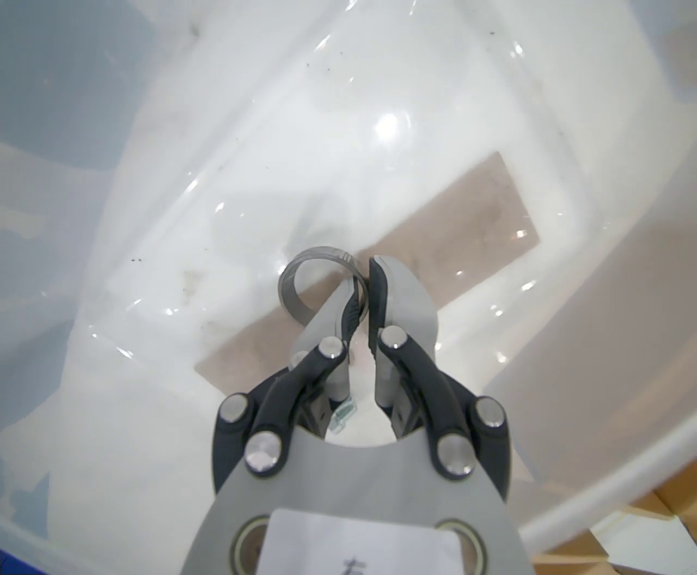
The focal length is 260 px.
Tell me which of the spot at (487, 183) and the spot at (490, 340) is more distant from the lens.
spot at (490, 340)
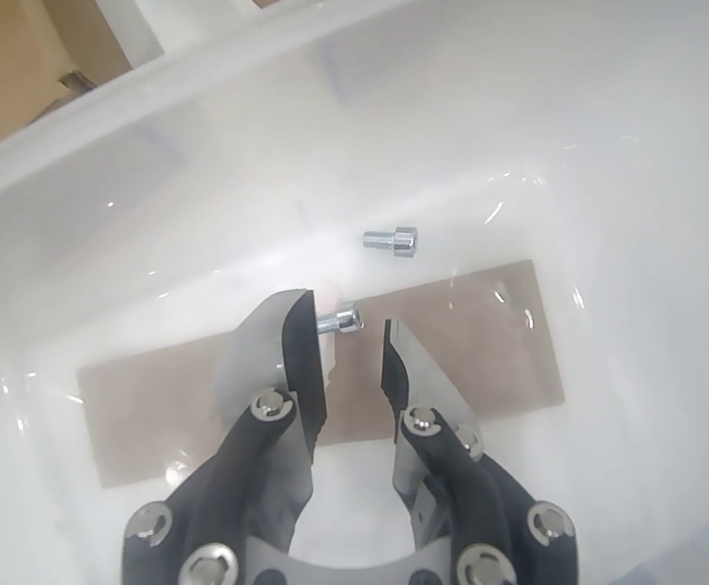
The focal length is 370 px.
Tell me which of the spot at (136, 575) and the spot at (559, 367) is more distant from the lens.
spot at (559, 367)
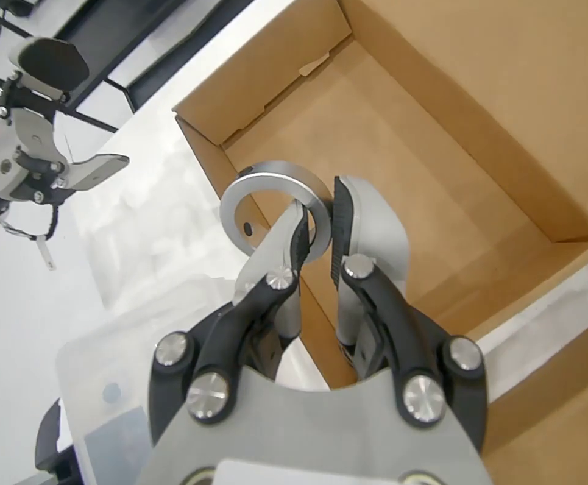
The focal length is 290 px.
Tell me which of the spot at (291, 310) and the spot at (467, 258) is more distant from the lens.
spot at (467, 258)
